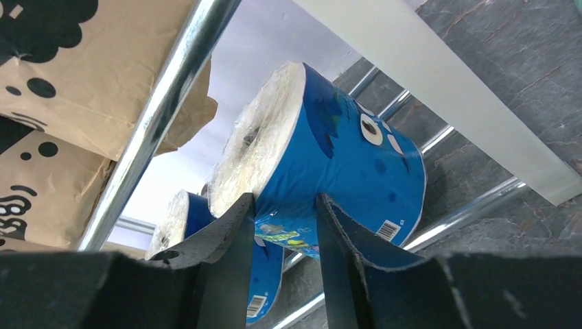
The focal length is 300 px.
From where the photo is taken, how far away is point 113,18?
9.2 cm

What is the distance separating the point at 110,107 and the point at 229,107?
0.398m

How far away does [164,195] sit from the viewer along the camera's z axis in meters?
0.780

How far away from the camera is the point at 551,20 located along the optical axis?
194mm

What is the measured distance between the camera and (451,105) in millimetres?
101

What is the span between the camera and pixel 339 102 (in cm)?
16.1

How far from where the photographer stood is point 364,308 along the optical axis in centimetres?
6.0

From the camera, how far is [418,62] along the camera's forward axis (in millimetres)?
88

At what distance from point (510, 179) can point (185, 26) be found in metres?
0.188

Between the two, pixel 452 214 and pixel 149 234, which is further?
pixel 149 234

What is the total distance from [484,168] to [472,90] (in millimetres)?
118

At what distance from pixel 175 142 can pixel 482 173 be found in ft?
0.614

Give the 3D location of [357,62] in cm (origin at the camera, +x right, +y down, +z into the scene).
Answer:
(8.4, -12.8, 36.5)

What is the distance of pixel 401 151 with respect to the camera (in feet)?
0.582

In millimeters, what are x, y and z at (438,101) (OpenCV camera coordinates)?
(50, -22, 99)

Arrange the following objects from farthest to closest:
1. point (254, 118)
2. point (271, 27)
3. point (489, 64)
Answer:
1. point (271, 27)
2. point (489, 64)
3. point (254, 118)

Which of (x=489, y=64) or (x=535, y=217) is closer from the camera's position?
(x=535, y=217)

